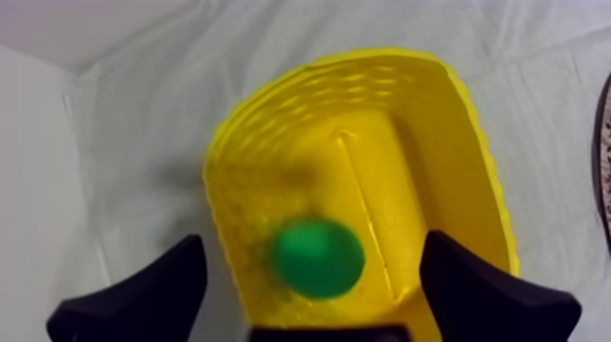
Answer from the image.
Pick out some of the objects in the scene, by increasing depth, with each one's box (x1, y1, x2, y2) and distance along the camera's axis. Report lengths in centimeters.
1. dark-rimmed speckled object: [592, 75, 611, 251]; 26.6 cm
2. yellow plastic basket: [204, 48, 518, 342]; 33.3 cm

